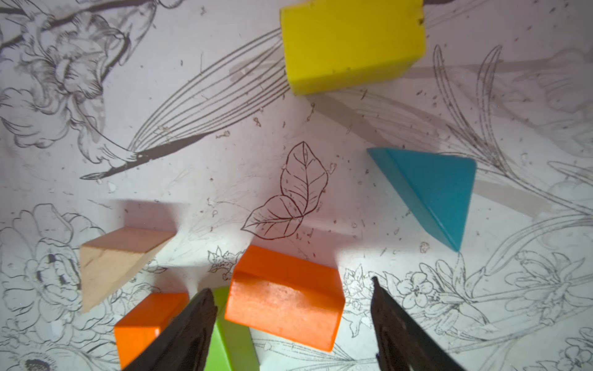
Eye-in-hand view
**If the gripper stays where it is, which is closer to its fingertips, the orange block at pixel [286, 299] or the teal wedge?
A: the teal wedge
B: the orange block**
B

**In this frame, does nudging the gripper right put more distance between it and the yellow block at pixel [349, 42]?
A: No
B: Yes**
A

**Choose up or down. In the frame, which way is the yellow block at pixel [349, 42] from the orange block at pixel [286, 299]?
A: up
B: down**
A

